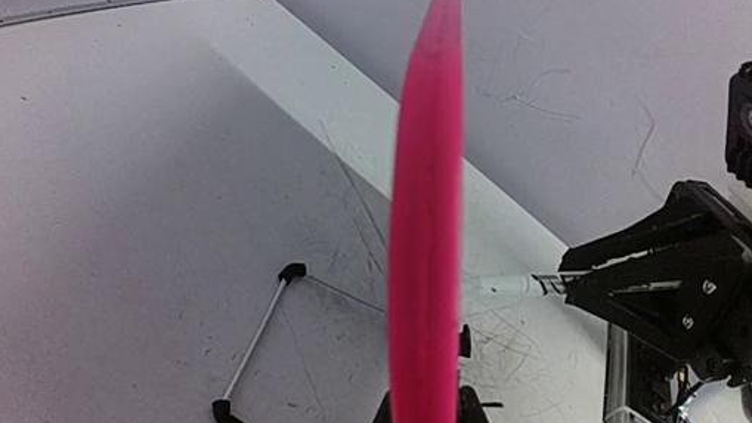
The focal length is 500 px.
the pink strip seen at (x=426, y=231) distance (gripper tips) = 53 mm
